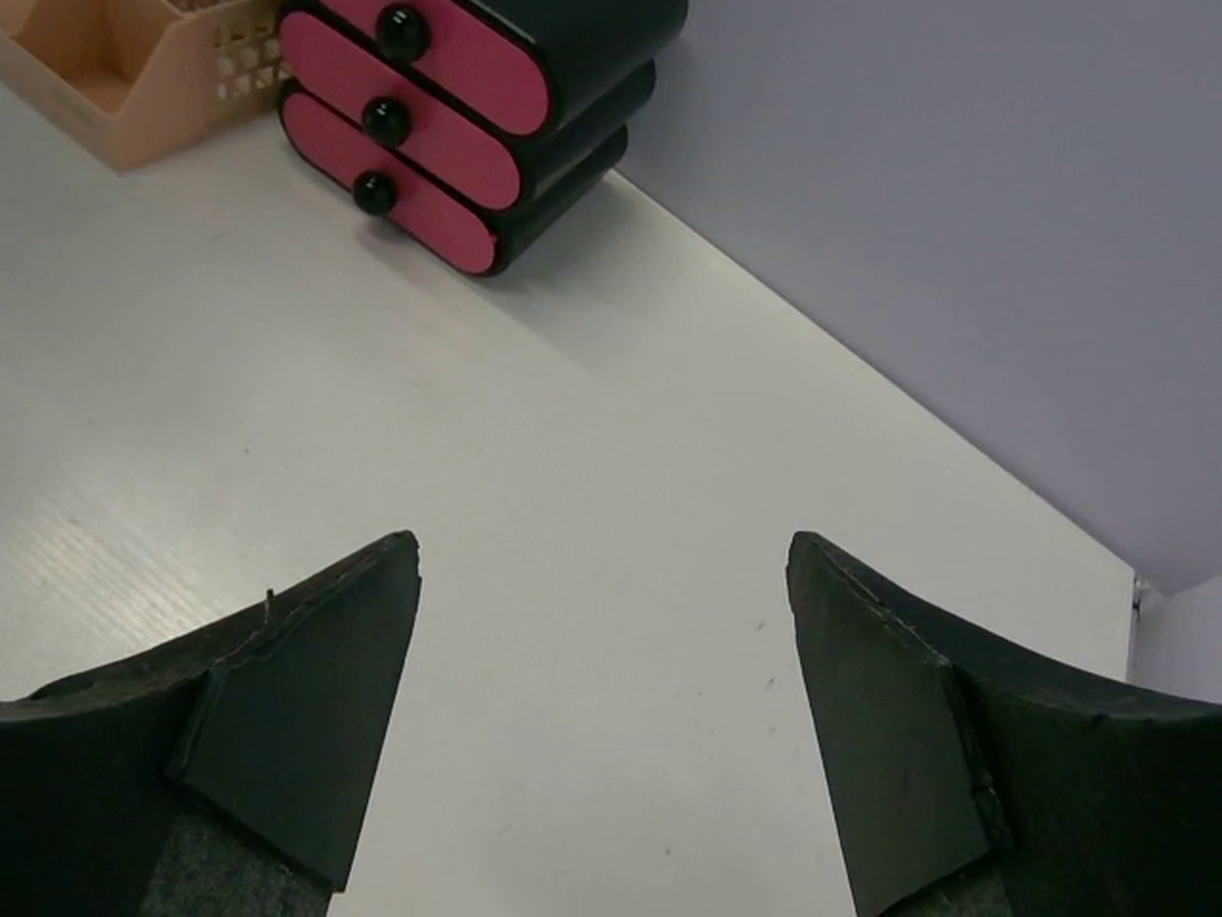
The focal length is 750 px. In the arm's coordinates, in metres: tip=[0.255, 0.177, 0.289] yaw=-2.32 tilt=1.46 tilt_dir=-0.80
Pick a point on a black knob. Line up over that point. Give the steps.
Black knob: pixel (405, 37)
Where the gripper would land: (417, 779)
Offset right in the image ≈ -0.082 m
Offset up in the image ≈ 0.357 m
Image right, in the arm's axes = (cos(yaw), sin(yaw)) = (cos(-2.32), sin(-2.32)) = (-0.681, -0.732)
Image up, in the arm's axes = (-sin(yaw), cos(yaw)) = (0.732, -0.681)
Move = offset right · image right + offset up · image up = -0.082 · (-0.681, -0.732) + 0.357 · (0.732, -0.681) = (0.317, -0.183) m
Target = tip + move = (0.255, 0.177) + (0.317, -0.183) = (0.572, -0.006) m
Distance to move = √(0.317² + (-0.183)²) = 0.366 m
Lined up already (within 0.02 m)? 0.366 ≥ 0.02, so no
